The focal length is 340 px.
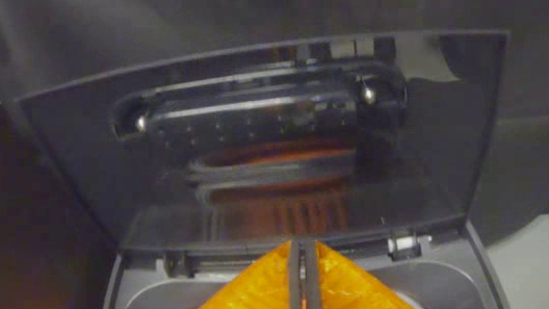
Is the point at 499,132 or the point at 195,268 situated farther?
the point at 499,132

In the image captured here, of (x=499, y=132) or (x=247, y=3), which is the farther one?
(x=499, y=132)

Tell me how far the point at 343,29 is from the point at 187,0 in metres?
0.20

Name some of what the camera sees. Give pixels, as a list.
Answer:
- washing machine lid (278, 143)

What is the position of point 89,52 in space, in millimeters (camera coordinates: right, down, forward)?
(-260, -151, 402)

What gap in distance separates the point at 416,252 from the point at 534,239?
3.590 feet

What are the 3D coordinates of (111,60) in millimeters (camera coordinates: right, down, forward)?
(-227, -139, 415)

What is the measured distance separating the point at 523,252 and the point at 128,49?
1.38 m

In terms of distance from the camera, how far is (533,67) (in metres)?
0.43

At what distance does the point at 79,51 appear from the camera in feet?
1.31

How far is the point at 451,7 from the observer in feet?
1.19

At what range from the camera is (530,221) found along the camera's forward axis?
0.85m

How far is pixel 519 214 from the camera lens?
793 mm

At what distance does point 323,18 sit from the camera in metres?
0.38

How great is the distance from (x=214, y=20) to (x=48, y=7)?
244 millimetres

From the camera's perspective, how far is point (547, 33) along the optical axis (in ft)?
1.25

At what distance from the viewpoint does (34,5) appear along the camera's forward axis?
0.34 m
